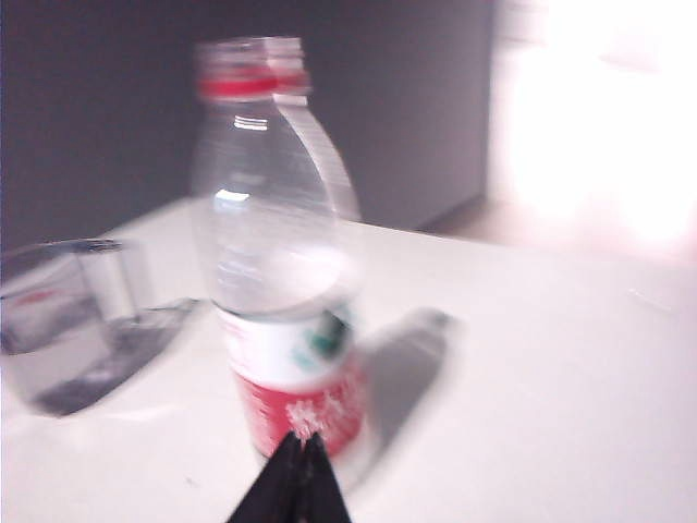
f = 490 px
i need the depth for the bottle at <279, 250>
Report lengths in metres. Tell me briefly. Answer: The bottle at <279, 250> sits 0.202 metres from the camera.
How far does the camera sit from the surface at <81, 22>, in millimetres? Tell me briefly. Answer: From where the picture was taken, the surface at <81, 22> is about 1009 millimetres away.
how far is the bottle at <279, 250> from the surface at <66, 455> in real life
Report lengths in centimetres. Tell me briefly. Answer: From the surface at <66, 455> to the bottle at <279, 250> it is 23.8 centimetres.
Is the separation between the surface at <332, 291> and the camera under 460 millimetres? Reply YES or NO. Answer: YES.
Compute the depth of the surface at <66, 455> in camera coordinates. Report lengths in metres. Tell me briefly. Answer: The distance between the lens and the surface at <66, 455> is 0.323 metres.
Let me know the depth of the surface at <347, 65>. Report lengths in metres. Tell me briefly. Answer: The surface at <347, 65> appears at a camera distance of 1.561 metres.
